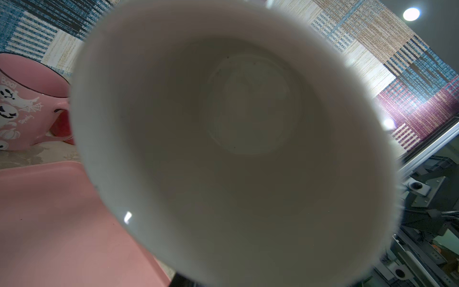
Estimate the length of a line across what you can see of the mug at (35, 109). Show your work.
Real size ≈ 12.7 cm
Opposite edges: (35, 61), (35, 143)
Size in pixels = 143 − 61 = 82 px
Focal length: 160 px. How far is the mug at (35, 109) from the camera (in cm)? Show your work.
Depth = focal length × real size ÷ size in pixels = 160 × 12.7 ÷ 82 = 24.8 cm
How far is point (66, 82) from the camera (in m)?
0.29
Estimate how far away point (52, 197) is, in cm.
25.4
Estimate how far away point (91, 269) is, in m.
0.23
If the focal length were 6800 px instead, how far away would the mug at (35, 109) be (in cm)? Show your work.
Depth = focal length × real size ÷ size in pixels = 6800 × 12.7 ÷ 82 = 1053.2 cm
